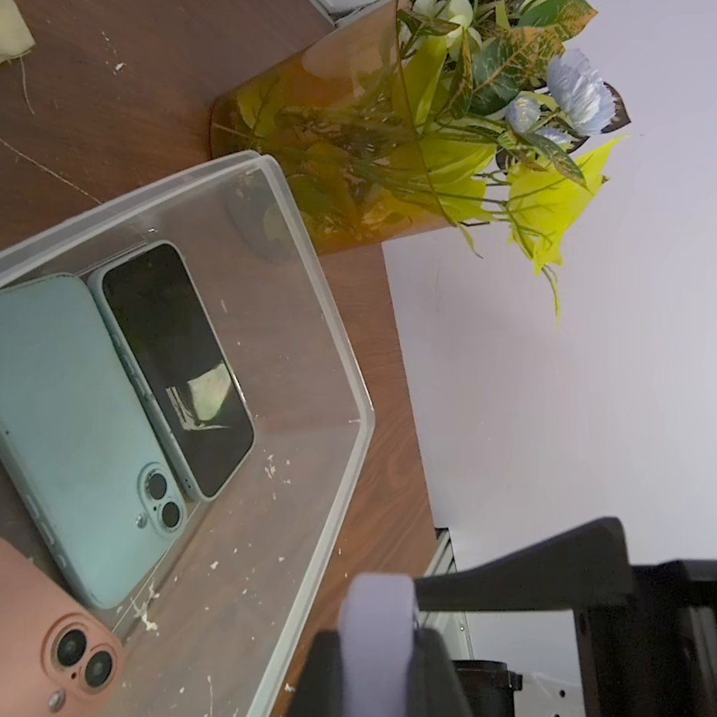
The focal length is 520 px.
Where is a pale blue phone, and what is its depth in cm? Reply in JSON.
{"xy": [29, 349], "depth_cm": 23.9}
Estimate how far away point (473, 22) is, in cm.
35.7
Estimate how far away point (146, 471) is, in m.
0.284
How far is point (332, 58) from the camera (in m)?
0.394
